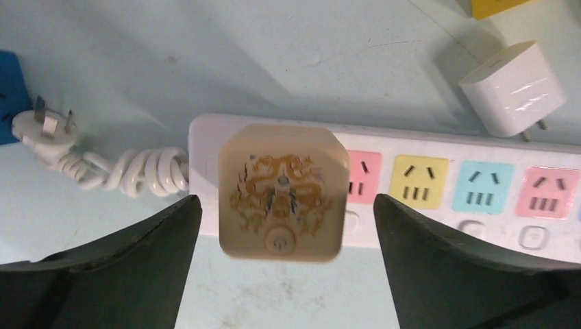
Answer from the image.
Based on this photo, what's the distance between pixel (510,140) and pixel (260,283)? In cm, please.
~21.5 cm

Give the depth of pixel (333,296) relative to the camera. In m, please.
~0.241 m

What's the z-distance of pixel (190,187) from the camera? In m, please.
~0.186 m

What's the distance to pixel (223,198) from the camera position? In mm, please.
~126 mm

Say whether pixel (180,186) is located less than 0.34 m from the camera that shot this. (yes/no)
yes

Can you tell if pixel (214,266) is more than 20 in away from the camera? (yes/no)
no

